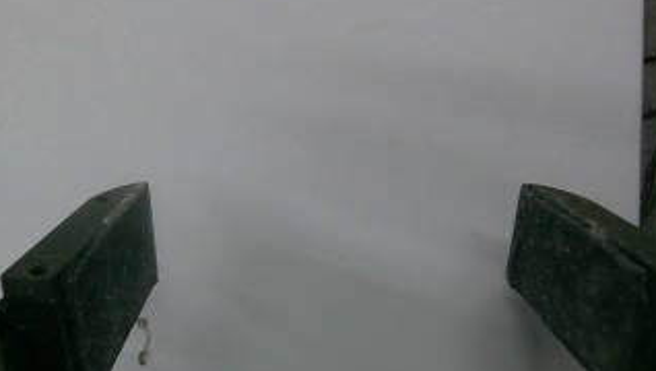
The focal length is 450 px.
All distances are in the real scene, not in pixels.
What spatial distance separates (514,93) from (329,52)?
0.055 meters

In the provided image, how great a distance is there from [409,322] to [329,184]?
4.0cm

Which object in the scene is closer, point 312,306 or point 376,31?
point 312,306

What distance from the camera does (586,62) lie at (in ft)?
0.416

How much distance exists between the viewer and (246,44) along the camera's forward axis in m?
0.146

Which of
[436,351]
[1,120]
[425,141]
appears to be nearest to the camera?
[436,351]

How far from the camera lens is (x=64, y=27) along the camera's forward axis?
6.42 inches

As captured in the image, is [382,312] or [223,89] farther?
[223,89]

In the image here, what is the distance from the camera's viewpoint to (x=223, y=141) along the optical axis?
0.425ft

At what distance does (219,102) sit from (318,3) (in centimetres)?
4.9

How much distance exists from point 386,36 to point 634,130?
0.232 feet

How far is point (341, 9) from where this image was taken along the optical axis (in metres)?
0.148

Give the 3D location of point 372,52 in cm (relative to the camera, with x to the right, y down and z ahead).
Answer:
(1.3, -4.1, 13.8)

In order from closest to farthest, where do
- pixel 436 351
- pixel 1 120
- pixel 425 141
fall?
pixel 436 351, pixel 425 141, pixel 1 120

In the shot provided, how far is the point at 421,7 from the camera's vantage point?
0.472 ft

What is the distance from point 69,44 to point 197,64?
55 mm

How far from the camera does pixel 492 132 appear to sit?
0.120 metres

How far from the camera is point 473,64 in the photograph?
131mm

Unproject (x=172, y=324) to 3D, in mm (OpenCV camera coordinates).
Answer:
(-38, 34, 107)

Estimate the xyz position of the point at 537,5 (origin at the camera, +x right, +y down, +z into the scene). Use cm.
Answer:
(6.3, -5.4, 13.8)

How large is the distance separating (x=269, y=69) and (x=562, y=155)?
86 millimetres

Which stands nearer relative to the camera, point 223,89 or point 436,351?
point 436,351

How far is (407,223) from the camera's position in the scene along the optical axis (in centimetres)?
11.2
